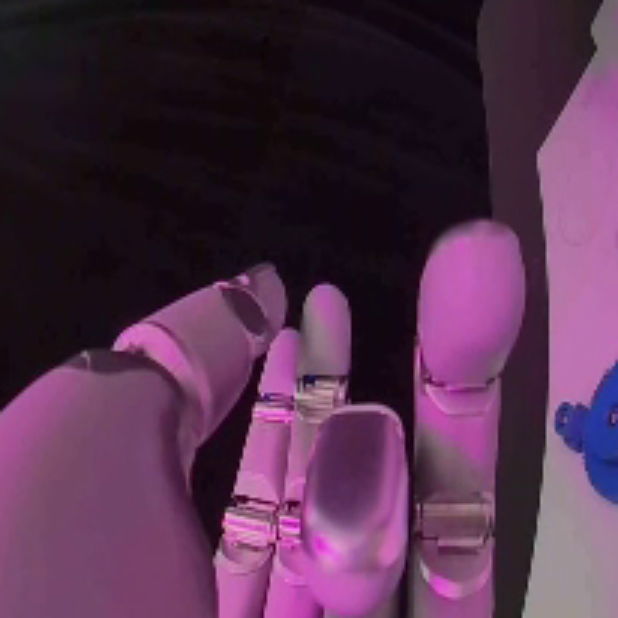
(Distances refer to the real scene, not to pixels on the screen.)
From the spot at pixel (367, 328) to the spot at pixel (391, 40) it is 25 in.
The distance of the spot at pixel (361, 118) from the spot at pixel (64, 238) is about 23 in.
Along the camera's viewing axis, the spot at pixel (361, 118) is 32 in out.
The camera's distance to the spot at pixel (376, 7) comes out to 39 in.
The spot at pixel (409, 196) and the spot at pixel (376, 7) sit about 21 in from each other.
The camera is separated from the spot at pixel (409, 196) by 29 in.
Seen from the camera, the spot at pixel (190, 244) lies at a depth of 25 in.
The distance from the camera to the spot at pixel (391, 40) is 37 in.
